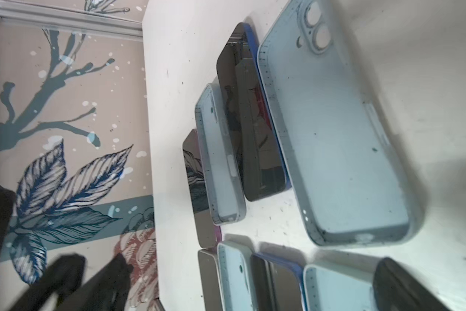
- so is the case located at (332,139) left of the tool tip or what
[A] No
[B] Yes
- [A]
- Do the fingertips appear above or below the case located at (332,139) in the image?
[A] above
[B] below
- [B]
